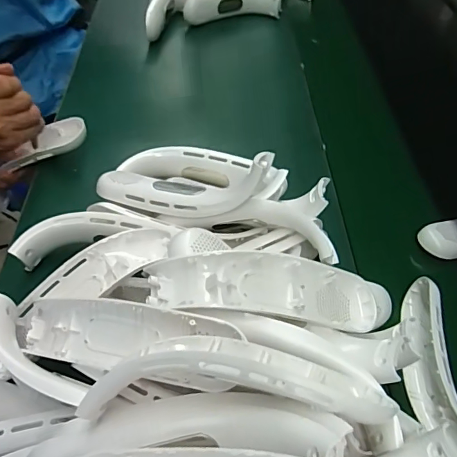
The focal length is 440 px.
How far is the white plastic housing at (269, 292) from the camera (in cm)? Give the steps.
Edge pixels: (147, 270), (392, 303)
Actual size: about 20.2 cm
Apparent size = sqrt((392 - 147)^2 + (303 - 270)^2) = 247 px
Distance = focal length * actual size / apparent size = 440 * 20.2 / 247 = 36.0 cm
